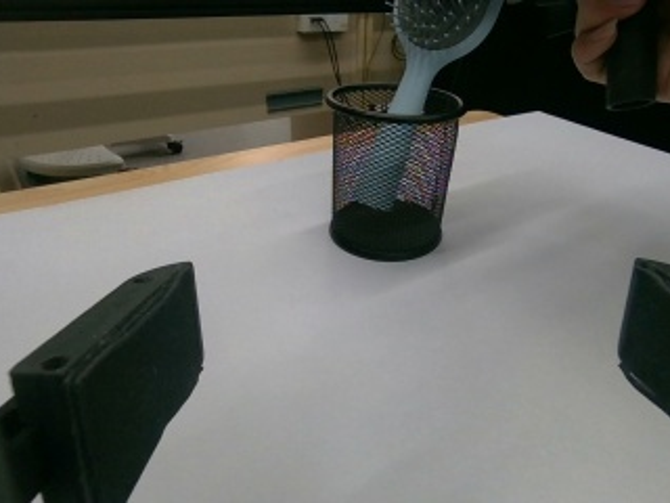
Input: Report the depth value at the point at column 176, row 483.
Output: 7.0 inches
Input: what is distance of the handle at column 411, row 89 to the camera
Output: 11.8 inches
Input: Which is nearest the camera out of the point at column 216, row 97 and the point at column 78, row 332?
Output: the point at column 78, row 332
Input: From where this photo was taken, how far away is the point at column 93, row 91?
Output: 49.3 inches
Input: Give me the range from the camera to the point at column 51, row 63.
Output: 46.3 inches
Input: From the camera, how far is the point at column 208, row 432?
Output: 7.7 inches
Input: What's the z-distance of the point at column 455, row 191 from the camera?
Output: 15.9 inches
